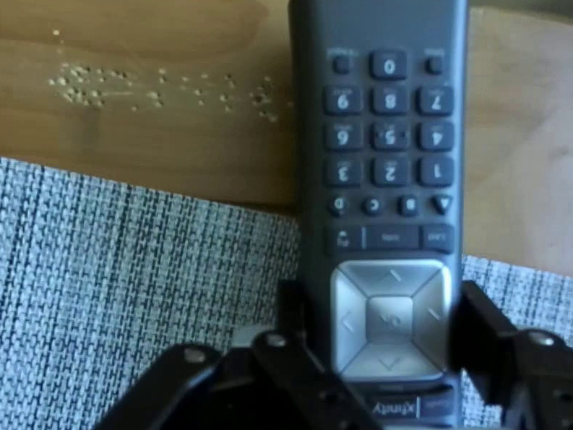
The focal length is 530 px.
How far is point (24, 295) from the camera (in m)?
0.17
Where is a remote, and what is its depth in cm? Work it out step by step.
Location: (376, 31)
Endpoints: (299, 203), (461, 206)
Size in the image = √((461 − 299)² + (206 − 203)²) = 162 px
True size ≈ 4.6 cm
Distance from the camera = focal length × true size ÷ size in the image = 530 × 4.6 ÷ 162 = 15.0 cm
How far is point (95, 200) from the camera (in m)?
0.17
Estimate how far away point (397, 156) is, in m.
0.15
